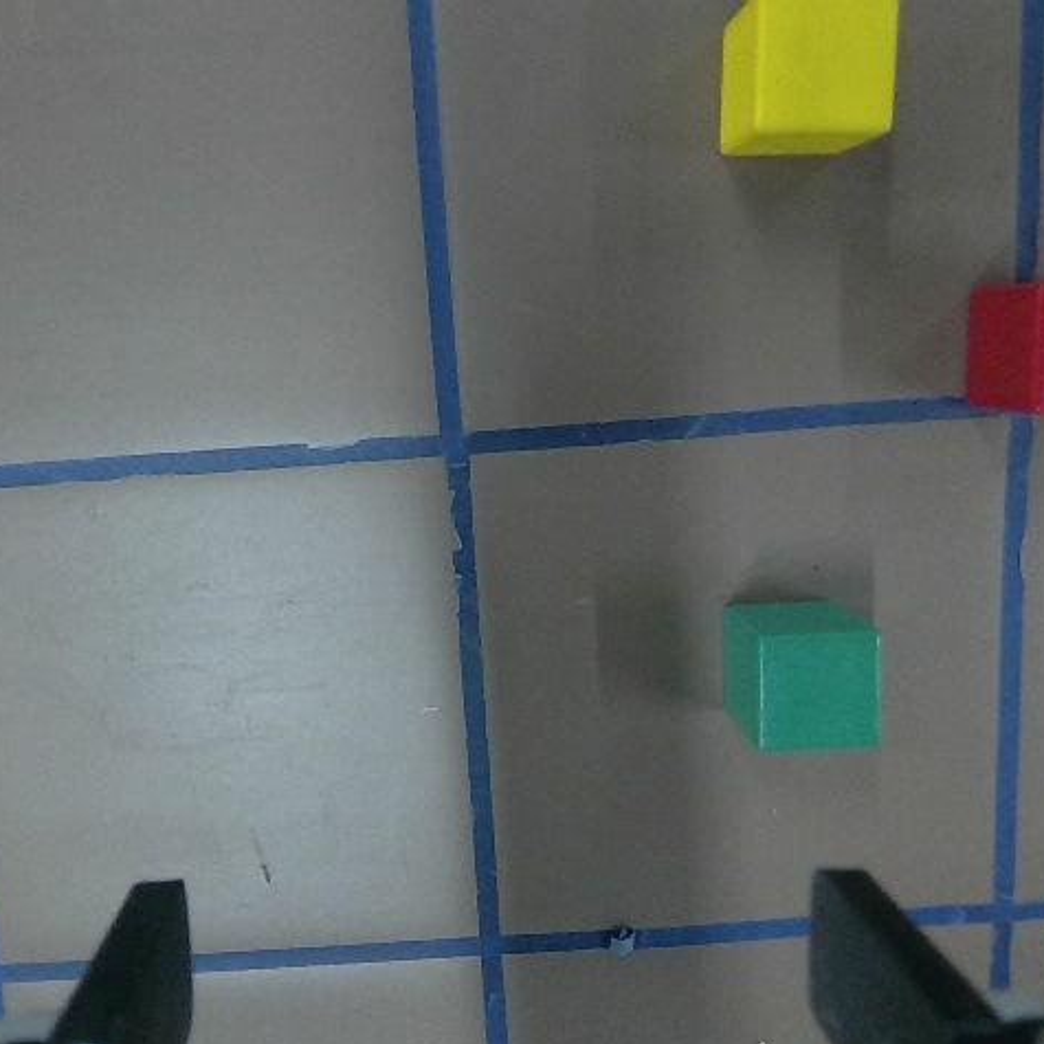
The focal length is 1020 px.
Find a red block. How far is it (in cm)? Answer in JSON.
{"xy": [1038, 335], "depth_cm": 38.0}
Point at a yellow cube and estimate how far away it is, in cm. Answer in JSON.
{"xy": [809, 64], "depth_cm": 36.2}
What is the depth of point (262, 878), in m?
0.477
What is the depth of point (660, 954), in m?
0.482
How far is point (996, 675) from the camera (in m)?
0.455
